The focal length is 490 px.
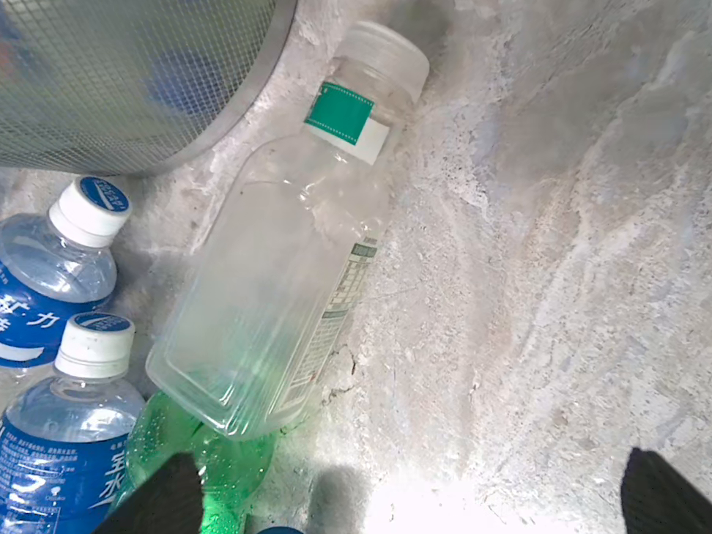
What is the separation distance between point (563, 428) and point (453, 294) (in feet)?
0.223

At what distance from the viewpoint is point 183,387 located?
20.5 centimetres

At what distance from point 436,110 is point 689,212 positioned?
11.3 cm

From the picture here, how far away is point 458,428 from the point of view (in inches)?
8.88

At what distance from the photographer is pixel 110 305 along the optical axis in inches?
12.24

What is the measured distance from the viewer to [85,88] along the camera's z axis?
19.3 cm

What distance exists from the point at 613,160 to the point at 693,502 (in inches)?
5.79

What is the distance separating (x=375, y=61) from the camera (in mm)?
195

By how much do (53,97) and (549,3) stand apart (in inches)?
7.98

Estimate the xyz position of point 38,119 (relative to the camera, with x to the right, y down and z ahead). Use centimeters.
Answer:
(-12.0, -5.4, 19.7)

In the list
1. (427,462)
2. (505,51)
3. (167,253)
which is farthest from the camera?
(167,253)

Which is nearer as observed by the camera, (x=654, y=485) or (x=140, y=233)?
(x=654, y=485)

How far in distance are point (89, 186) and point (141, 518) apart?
21.4 cm

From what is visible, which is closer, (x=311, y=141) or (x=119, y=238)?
(x=311, y=141)

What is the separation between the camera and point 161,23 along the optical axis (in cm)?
19.2

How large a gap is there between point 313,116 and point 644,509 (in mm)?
167

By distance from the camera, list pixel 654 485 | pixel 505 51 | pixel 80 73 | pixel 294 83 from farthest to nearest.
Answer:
pixel 294 83 → pixel 505 51 → pixel 80 73 → pixel 654 485

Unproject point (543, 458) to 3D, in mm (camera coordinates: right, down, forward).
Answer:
(79, 73, 211)

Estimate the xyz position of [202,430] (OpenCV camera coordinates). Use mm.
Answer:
(-62, 61, 223)

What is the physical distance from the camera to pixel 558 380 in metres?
0.206

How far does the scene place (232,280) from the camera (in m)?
0.201

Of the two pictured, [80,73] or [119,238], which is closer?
[80,73]

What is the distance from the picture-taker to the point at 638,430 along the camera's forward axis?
195 mm
